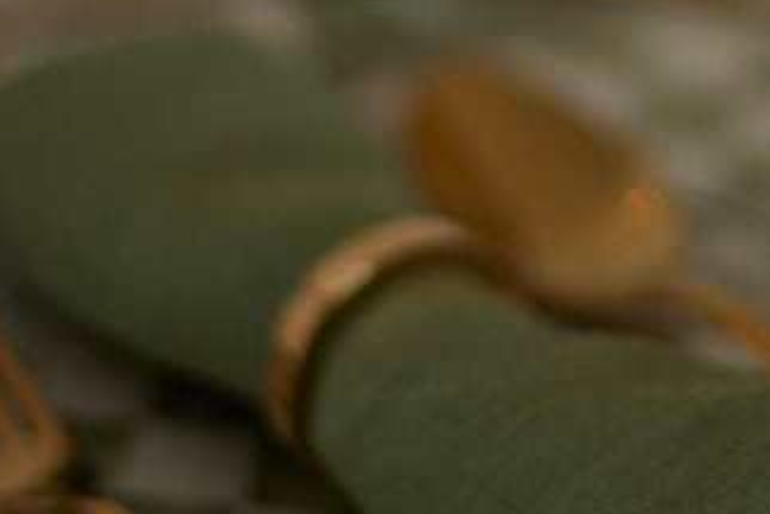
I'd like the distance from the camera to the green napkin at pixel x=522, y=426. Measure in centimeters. Close to 53.1 cm.
